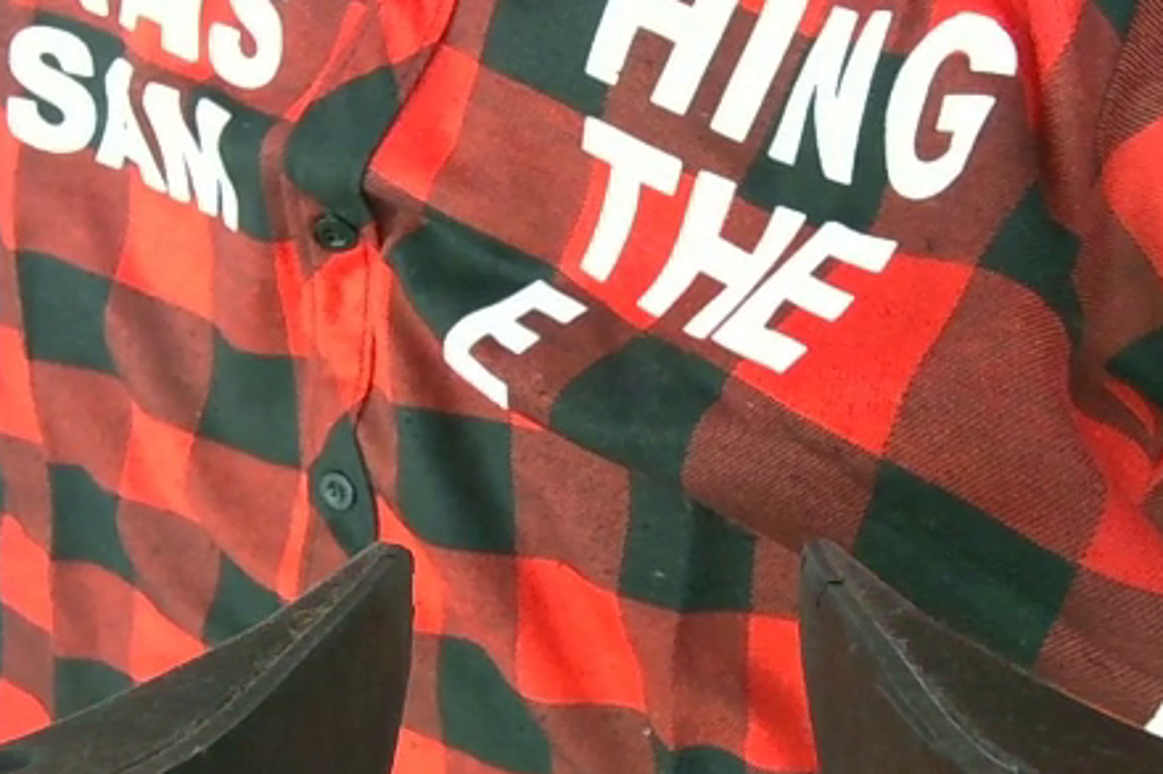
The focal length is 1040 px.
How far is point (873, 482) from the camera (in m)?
0.196
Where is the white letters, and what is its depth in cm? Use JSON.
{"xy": [833, 112], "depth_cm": 22.7}
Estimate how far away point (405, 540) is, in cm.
31.6
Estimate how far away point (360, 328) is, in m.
0.305
